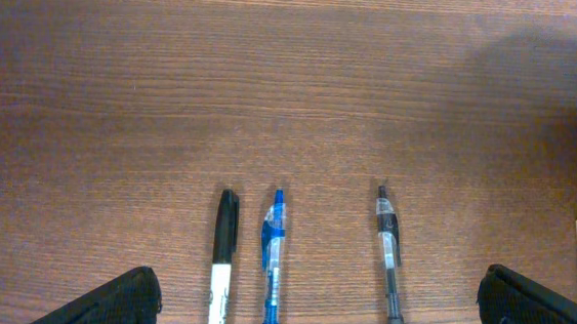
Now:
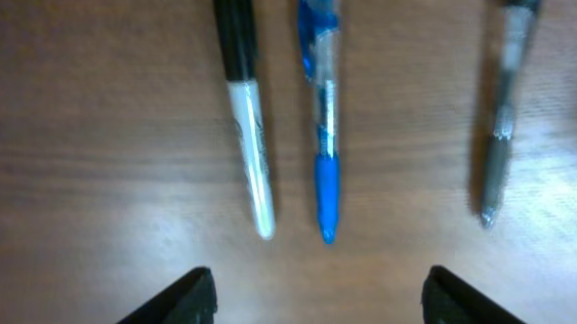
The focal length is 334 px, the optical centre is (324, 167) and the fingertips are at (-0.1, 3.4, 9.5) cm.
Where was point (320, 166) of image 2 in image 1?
out of view
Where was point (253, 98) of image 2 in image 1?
[226, 276]
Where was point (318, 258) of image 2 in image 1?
out of view
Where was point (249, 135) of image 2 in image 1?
[217, 302]
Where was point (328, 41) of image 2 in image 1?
[278, 244]
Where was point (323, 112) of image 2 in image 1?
[270, 290]
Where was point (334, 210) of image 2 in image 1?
out of view
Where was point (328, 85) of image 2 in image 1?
[275, 271]
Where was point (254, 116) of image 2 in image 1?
[224, 289]
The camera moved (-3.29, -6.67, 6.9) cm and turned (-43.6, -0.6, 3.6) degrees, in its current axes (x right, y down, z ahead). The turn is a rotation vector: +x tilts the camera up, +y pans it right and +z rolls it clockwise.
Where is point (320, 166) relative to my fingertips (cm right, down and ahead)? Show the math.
In image 1: out of view, so can't triangulate
Depth by eye: about 15.8 cm
Right of the camera = (x - centre x) * depth / focal length = (320 - 324) * 15.8 / 334 = -0.2 cm
Down from the camera = (y - centre y) * depth / focal length = (166 - 167) * 15.8 / 334 = 0.0 cm
Offset = (right, down, depth) - fingertips = (-0.2, 0.0, 15.8) - (-0.1, 3.4, 9.5) = (-0.1, -3.4, 6.3) cm
Between the fingers? no
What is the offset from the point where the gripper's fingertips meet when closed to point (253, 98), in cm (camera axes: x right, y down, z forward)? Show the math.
In image 1: (226, 276)
Lens distortion: small
Corrected for the turn = (226, 276) rotated by (43.6, 0.6, -3.6) degrees = (224, 14)
Shift in y = 14 - 98 = -84 px
Pixels from centre = 14 - 167 = -153 px
Depth = (focal length * move down - pixels from centre * move ahead) / shift = (334 * (-6.67) - (-153) * 6.9) / (-84) = (-2227.78 - (-1055.7)) / (-84) = -1172.08 / (-84) = 14.0 cm
Right of the camera = (x - centre x) * depth / focal length = (253 - 324) * 14.0 / 334 = -3.0 cm
Down from the camera = (y - centre y) * depth / focal length = (98 - 167) * 14.0 / 334 = -2.9 cm
Offset = (right, down, depth) - fingertips = (-3.0, -2.9, 14.0) - (-0.1, 3.4, 9.5) = (-2.9, -6.3, 4.5) cm
Between the fingers? no
